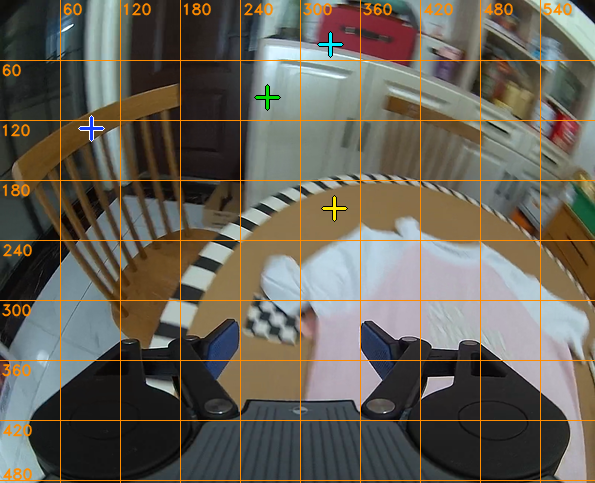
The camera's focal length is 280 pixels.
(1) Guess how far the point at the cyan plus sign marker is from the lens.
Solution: 85 cm
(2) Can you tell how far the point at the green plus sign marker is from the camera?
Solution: 98 cm
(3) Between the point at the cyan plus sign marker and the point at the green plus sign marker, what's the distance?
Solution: 33 cm
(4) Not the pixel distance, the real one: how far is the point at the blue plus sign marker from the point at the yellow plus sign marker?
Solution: 53 cm
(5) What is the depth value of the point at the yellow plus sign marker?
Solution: 43 cm
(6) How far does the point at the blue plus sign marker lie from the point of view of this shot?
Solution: 41 cm
